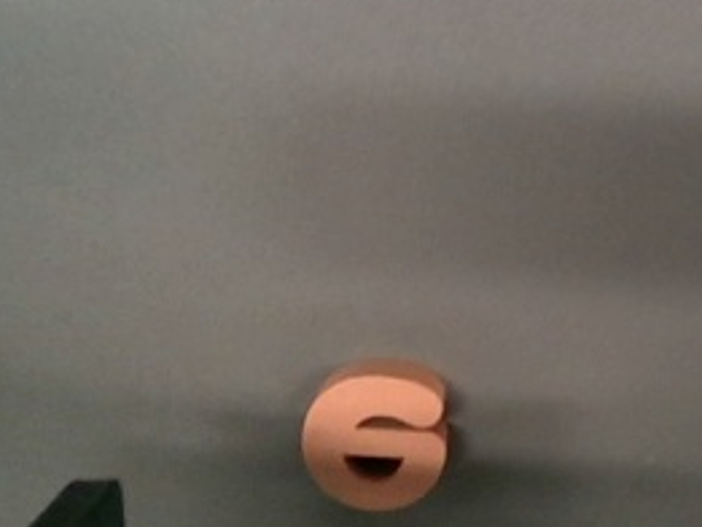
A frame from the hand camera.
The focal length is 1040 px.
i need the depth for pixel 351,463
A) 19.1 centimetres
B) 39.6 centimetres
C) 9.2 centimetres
A
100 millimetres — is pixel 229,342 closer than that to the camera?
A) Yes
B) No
B
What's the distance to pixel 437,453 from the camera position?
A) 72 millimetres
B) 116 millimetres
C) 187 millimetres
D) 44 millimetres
C
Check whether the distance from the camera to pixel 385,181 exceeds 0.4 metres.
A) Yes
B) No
B
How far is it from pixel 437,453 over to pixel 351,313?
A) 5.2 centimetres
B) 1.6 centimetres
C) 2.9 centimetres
C
